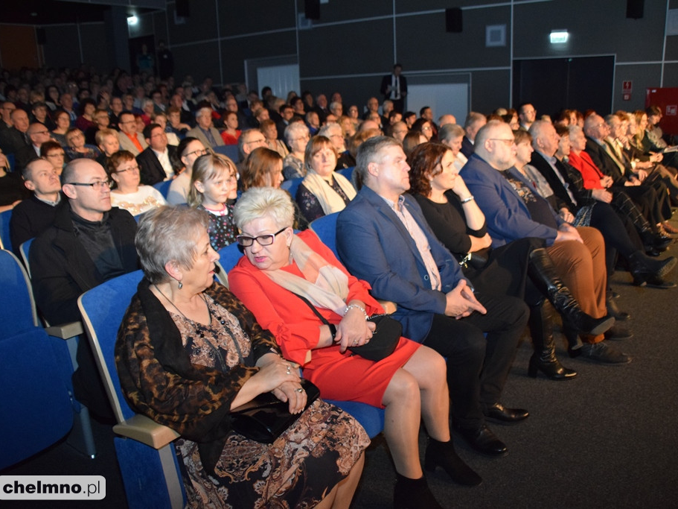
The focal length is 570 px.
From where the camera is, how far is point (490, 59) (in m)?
10.4

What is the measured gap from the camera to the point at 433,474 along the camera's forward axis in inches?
87.2

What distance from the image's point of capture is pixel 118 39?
14427 millimetres

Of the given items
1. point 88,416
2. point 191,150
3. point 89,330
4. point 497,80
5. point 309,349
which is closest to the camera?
point 89,330

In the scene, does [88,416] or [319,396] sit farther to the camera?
[88,416]

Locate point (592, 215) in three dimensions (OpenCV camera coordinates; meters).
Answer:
(1.74, -0.27, 3.93)

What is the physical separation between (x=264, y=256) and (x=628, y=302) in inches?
115

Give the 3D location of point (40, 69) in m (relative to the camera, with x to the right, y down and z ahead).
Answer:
(-6.66, -4.12, 12.79)

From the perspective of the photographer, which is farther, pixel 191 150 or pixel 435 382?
pixel 191 150

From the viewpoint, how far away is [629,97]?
943cm

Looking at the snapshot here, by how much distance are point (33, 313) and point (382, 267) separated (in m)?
1.36

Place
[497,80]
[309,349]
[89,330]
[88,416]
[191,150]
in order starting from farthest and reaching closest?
1. [497,80]
2. [191,150]
3. [88,416]
4. [309,349]
5. [89,330]

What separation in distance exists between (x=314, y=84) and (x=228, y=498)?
1206 cm

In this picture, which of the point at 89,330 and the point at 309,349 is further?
the point at 309,349

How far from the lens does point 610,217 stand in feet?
12.6

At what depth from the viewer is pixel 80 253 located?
2.30 m

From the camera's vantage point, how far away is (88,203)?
242cm

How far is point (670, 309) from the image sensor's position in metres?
3.70

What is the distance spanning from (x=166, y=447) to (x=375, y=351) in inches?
30.3

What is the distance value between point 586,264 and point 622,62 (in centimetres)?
779

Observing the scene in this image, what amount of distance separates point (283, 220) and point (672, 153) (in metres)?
6.15

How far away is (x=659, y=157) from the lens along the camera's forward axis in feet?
20.8

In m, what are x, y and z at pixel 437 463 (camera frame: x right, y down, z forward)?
(0.38, 0.80, 2.20)
